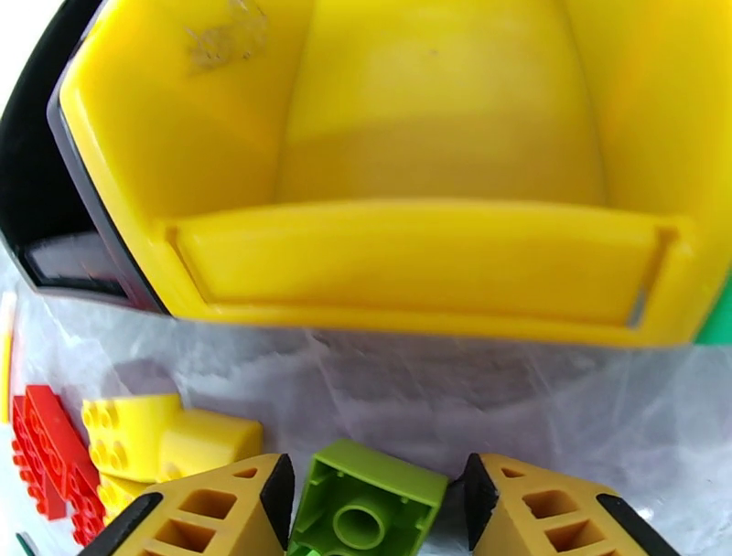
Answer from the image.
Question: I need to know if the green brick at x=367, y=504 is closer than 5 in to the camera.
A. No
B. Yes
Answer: B.

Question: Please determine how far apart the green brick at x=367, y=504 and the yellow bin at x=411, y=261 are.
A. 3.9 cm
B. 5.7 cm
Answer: B.

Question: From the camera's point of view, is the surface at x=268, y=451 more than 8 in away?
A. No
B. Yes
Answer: A.

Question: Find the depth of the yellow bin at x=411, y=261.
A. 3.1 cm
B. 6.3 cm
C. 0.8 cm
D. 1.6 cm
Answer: B.

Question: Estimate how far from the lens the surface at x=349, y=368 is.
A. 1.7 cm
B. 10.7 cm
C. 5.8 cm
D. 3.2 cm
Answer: B.

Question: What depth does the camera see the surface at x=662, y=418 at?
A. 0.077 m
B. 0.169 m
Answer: A.

